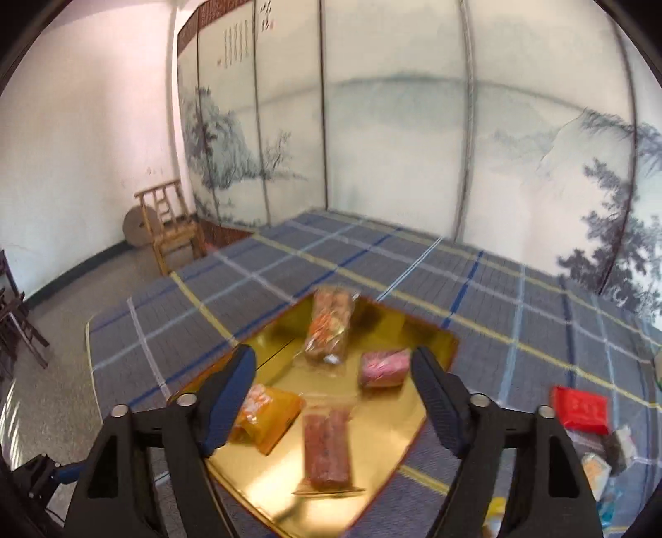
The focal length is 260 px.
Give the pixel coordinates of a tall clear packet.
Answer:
[328, 328]

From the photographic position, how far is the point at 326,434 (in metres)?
0.184

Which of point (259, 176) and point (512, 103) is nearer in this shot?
point (512, 103)

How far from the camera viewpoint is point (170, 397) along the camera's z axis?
22.0 centimetres

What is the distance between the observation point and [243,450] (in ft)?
0.604

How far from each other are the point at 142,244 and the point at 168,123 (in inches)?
55.99

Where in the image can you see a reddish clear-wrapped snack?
[326, 446]

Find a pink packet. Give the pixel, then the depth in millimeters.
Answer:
(382, 368), 229 millimeters

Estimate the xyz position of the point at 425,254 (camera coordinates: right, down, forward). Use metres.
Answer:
(0.191, -0.053, 0.494)

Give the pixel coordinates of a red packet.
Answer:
[581, 409]

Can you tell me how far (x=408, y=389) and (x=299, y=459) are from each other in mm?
131

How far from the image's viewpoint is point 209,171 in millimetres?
1438

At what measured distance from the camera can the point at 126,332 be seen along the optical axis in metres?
0.302

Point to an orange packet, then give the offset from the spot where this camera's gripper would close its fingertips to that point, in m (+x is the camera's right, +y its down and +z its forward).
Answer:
(269,416), offset (-0.056, 0.081, 0.065)

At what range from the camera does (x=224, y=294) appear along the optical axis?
0.390 metres

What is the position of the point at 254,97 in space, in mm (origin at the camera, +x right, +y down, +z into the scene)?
(-386, -909, 983)

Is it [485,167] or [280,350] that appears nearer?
[280,350]

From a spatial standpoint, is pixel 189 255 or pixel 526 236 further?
pixel 189 255

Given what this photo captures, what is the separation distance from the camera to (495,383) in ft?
0.753

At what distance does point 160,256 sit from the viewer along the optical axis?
1.553 meters

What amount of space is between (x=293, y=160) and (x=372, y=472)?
42.86 inches

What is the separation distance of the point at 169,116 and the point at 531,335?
3.350m
